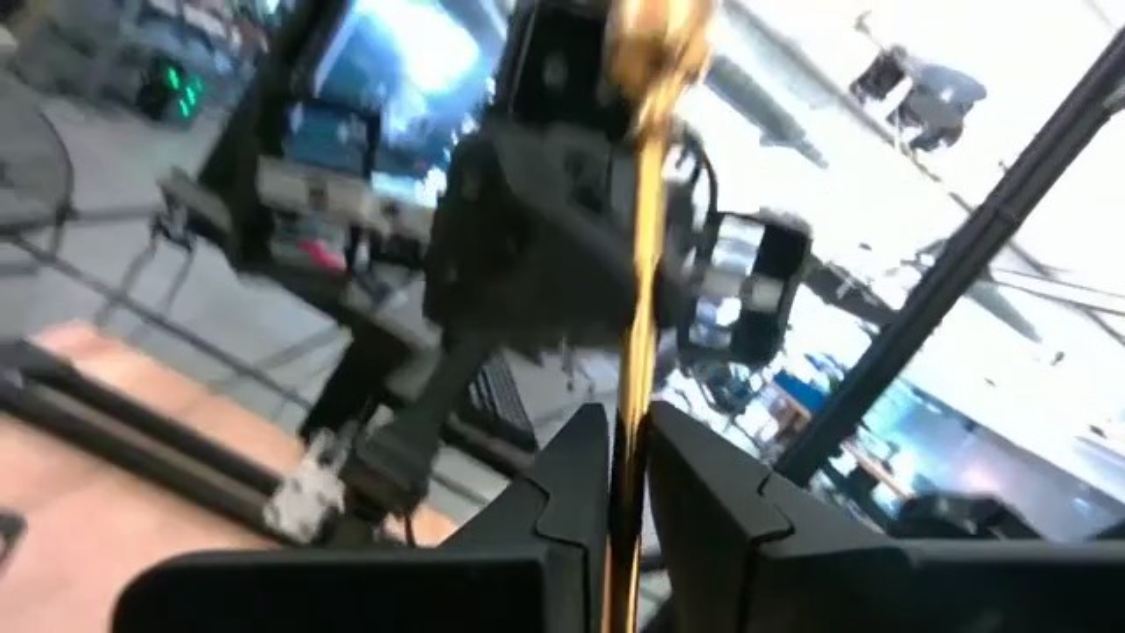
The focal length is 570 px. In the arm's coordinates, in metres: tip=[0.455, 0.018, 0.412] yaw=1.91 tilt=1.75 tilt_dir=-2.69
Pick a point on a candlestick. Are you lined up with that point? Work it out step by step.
Candlestick: pixel (642, 319)
Spot straight below the gripper: (619, 422)
Error right in the image ≈ -0.008 m (as if seen from straight overhead; perspective puts the point's pixel right of the landing spot)
Error up in the image ≈ 0.003 m
Image right, in the arm's axes = (cos(yaw), sin(yaw)) = (cos(1.91), sin(1.91)) = (-0.333, 0.943)
Image up, in the arm's axes = (-sin(yaw), cos(yaw)) = (-0.943, -0.333)
Move = error right × image right + error up × image up = -0.008 × (-0.333, 0.943) + 0.003 × (-0.943, -0.333) = (0.000, -0.009) m
Goal = tip + move = (0.455, 0.018) + (0.000, -0.009) = (0.455, 0.009) m
Distance to move = √(0.000² + (-0.009)²) = 0.009 m
Lined up (within 0.02 m)? 0.009 < 0.02, so yes
